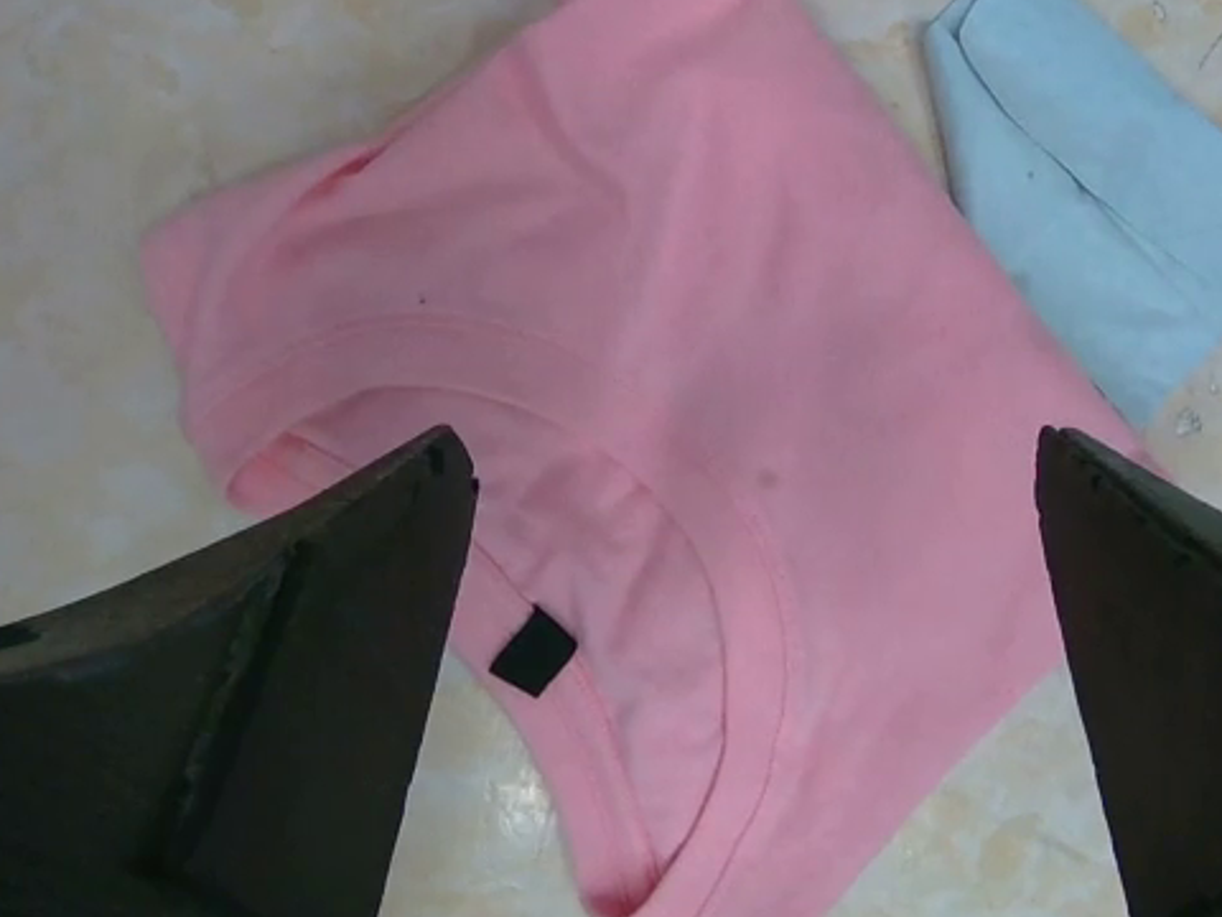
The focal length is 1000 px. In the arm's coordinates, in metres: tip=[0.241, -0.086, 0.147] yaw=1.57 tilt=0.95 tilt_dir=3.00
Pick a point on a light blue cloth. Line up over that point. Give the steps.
Light blue cloth: at (1129, 217)
Spot straight below the gripper: (679, 428)
Gap right in the image ≈ 0.141 m
Gap up in the image ≈ 0.062 m
Image right, in the arm's axes = (cos(yaw), sin(yaw)) = (cos(1.57), sin(1.57)) = (0.001, 1.000)
Image up, in the arm's axes = (-sin(yaw), cos(yaw)) = (-1.000, 0.001)
Move = gap right × image right + gap up × image up = 0.141 × (0.001, 1.000) + 0.062 × (-1.000, 0.001) = (-0.062, 0.141) m
New position = tip + move = (0.241, -0.086) + (-0.062, 0.141) = (0.179, 0.055) m
Length of the move = √((-0.062)² + 0.141²) = 0.154 m
Lined up before moving (within 0.02 m)? 0.154 ≥ 0.02, so no
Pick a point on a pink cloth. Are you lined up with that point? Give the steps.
Pink cloth: at (744, 383)
Spot straight below the gripper: (679, 428)
Gap right in the image ≈ 0.017 m
Gap up in the image ≈ 0.012 m
Image right, in the arm's axes = (cos(yaw), sin(yaw)) = (cos(1.57), sin(1.57)) = (0.001, 1.000)
Image up, in the arm's axes = (-sin(yaw), cos(yaw)) = (-1.000, 0.001)
Move = gap right × image right + gap up × image up = 0.017 × (0.001, 1.000) + 0.012 × (-1.000, 0.001) = (-0.012, 0.017) m
New position = tip + move = (0.241, -0.086) + (-0.012, 0.017) = (0.229, -0.069) m
Length of the move = √((-0.012)² + 0.017²) = 0.021 m
Lined up (within 0.02 m)? 0.021 ≥ 0.02, so no
